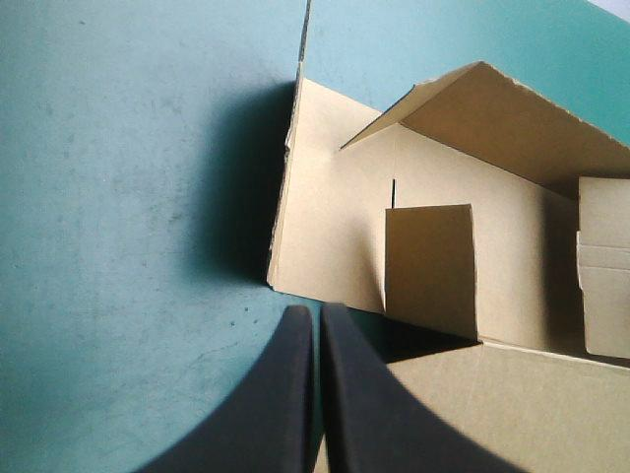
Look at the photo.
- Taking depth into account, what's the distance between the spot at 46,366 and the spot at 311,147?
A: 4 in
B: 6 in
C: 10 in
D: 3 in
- C
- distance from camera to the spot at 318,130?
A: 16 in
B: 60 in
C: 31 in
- A
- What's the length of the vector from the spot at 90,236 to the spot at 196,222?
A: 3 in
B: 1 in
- A
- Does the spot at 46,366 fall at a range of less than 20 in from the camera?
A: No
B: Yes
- B
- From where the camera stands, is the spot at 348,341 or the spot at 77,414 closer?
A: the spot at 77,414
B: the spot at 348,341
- B
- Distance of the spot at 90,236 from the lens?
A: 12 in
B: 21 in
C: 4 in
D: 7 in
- A
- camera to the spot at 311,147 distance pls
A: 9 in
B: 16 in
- B
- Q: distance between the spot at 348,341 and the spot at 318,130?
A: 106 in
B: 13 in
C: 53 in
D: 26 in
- B
